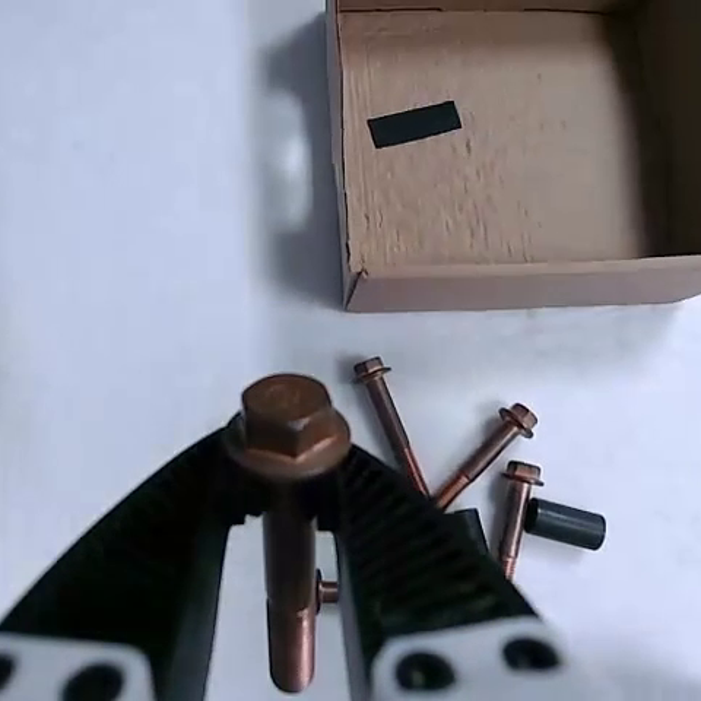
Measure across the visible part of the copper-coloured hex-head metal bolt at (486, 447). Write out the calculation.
Actual size ≈ 5.2 cm
Opposite edges: (450, 478), (530, 410)
Apparent size = sqrt((530 - 450)^2 + (478 - 410)^2) = 105 px
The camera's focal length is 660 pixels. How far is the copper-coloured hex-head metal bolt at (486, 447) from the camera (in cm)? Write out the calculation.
Distance = focal length * actual size / apparent size = 660 * 5.2 / 105 = 32.7 cm
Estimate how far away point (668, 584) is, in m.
0.32
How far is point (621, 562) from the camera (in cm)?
32.6
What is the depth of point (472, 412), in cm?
34.1
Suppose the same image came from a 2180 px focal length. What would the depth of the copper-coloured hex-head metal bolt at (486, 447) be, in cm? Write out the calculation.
Distance = focal length * actual size / apparent size = 2180 * 5.2 / 105 = 108.0 cm
